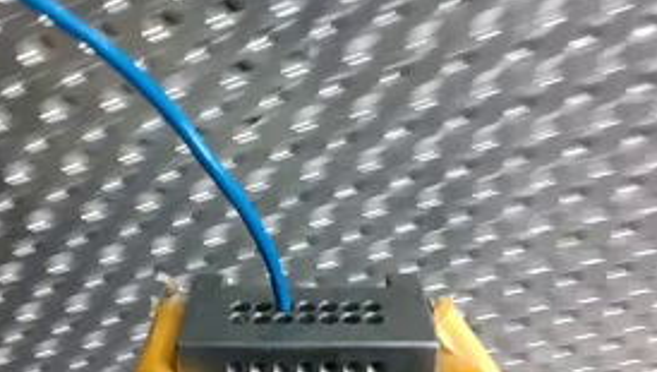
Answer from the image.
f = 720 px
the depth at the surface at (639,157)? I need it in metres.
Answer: About 0.263 m.
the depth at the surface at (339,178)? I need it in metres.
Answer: About 0.258 m.
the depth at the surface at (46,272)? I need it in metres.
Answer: About 0.269 m.
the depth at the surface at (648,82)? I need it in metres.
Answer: About 0.248 m.
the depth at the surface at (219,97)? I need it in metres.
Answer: About 0.237 m.
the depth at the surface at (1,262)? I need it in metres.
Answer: About 0.265 m.
